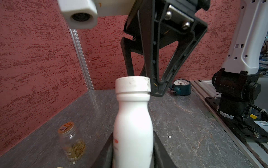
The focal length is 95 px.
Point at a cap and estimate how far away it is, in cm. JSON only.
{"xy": [132, 84], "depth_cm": 7.3}
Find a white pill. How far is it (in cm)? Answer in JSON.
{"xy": [169, 136], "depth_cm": 29.0}
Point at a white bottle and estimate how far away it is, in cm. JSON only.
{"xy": [133, 123], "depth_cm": 6.9}
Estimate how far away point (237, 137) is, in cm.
25.8
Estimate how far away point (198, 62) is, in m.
0.577
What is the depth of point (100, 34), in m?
0.630
